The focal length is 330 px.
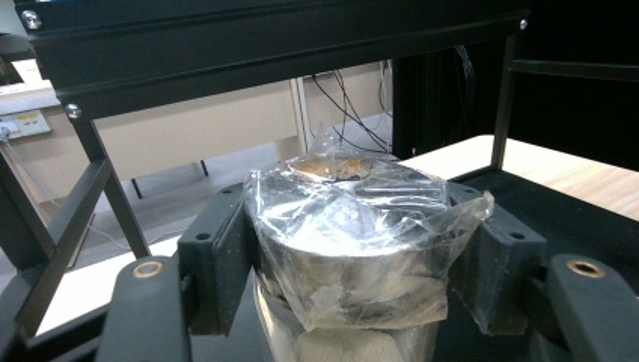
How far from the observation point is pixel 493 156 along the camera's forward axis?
38.9 cm

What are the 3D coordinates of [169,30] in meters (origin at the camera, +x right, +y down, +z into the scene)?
(-0.093, -0.093, 0.201)

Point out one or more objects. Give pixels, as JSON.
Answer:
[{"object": "plastic-wrapped jar", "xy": [354, 227]}]

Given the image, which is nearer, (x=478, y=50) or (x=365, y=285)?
(x=365, y=285)

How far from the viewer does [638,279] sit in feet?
0.76

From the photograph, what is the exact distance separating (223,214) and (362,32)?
22.2 cm

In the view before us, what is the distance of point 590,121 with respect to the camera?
0.89m

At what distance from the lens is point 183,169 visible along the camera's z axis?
2279 mm

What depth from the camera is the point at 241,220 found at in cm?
8.5

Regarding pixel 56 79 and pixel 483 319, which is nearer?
pixel 483 319

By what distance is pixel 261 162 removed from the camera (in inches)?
87.98

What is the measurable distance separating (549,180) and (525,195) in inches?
2.87

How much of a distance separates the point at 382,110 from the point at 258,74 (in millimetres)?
1650

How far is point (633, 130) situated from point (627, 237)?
2.499ft

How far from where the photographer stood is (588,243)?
0.877ft

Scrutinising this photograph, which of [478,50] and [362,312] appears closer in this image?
[362,312]

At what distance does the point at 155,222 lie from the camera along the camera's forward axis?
1.67m

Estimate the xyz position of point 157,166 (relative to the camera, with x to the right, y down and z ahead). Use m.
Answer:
(-0.710, -0.064, 1.432)
